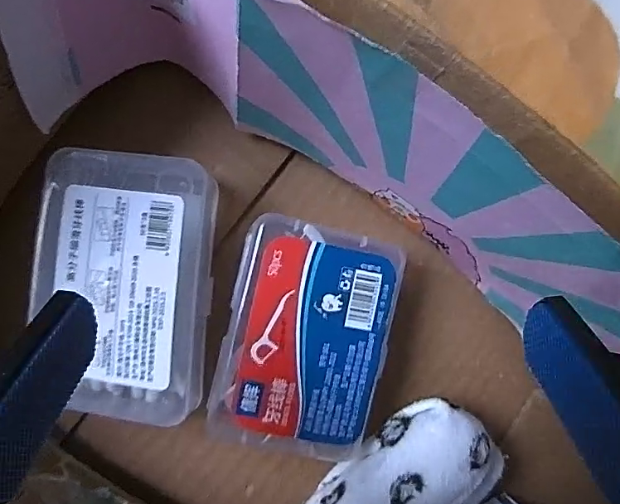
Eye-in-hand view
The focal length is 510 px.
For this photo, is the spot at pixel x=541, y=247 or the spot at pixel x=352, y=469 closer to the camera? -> spot at pixel x=541, y=247
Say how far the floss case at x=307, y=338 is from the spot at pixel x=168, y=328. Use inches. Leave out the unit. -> 1.7
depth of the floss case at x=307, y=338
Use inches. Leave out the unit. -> 6.5
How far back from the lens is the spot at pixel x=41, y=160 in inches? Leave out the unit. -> 6.9
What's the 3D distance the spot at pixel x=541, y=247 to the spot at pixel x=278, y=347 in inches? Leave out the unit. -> 3.4
